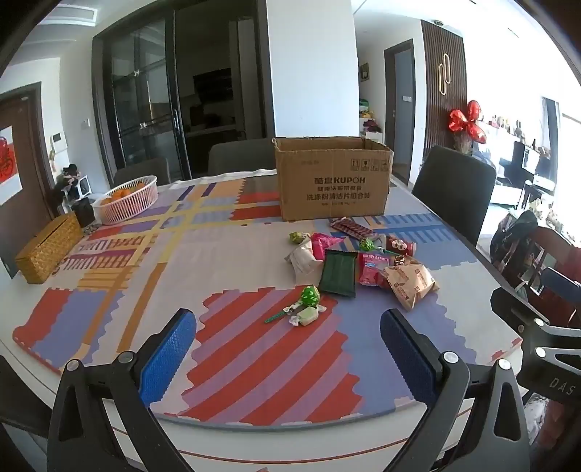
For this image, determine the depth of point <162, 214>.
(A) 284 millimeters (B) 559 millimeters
(B)
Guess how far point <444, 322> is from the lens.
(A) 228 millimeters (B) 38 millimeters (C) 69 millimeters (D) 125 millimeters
(A)
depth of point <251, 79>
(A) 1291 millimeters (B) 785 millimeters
(A)
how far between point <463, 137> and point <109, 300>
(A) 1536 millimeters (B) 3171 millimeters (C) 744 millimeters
(B)
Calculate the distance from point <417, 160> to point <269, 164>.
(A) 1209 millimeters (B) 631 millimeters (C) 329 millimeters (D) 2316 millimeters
(D)
